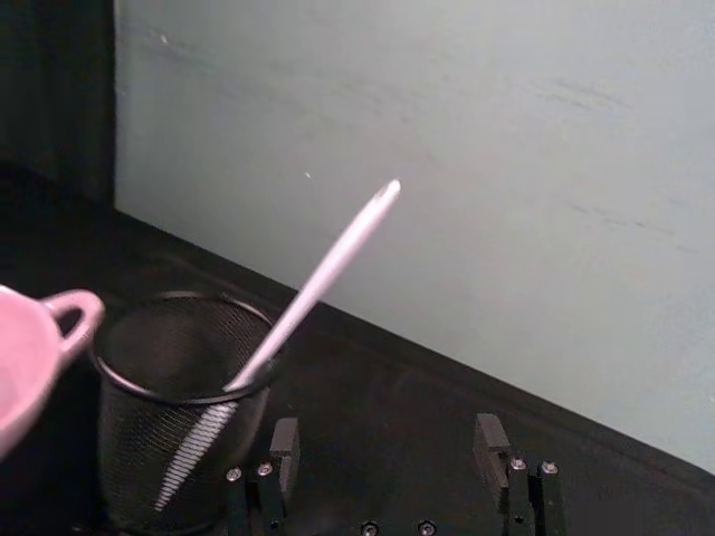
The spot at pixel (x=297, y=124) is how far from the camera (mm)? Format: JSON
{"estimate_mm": 744}
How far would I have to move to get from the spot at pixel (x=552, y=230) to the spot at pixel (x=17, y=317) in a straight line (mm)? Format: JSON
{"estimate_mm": 648}
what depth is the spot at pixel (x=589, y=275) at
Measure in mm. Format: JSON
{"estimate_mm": 667}
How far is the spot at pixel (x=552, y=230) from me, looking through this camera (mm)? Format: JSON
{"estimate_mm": 664}
